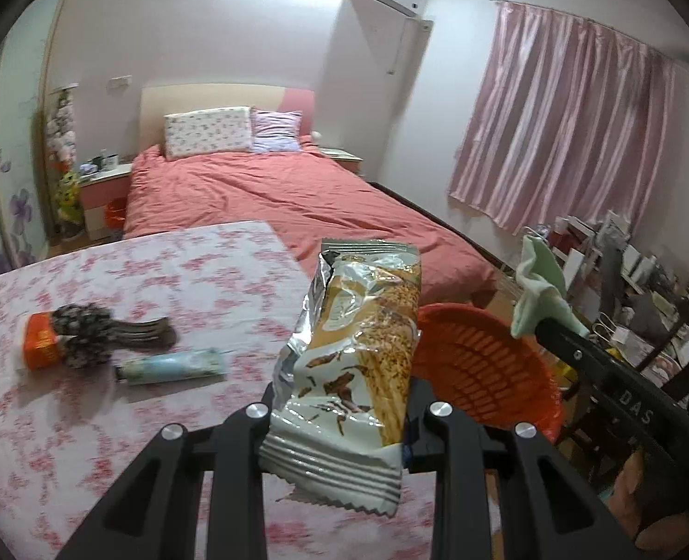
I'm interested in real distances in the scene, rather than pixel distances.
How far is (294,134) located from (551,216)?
2162mm

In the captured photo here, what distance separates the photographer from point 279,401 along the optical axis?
8.2 cm

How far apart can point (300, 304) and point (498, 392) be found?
1.240ft

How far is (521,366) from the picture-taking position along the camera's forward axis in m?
0.391

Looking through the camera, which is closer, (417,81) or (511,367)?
(511,367)

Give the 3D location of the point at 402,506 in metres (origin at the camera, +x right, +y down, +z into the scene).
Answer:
(0.047, 0.185, 0.175)

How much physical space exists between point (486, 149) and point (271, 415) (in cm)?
268.1

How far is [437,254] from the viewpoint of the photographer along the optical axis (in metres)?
1.131

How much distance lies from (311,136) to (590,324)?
2652 millimetres

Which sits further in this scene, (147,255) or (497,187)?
(497,187)

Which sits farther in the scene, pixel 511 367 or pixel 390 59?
pixel 390 59

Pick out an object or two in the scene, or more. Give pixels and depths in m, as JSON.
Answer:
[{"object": "orange basket", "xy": [481, 357], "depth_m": 0.453}]

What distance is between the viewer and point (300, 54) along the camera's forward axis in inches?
72.87

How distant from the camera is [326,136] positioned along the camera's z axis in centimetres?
252.6

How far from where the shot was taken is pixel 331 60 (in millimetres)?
2030

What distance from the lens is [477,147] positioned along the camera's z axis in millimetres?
2161

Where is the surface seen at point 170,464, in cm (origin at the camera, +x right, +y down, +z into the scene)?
(-4.4, 4.6, 5.0)

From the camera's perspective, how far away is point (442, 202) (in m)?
2.676
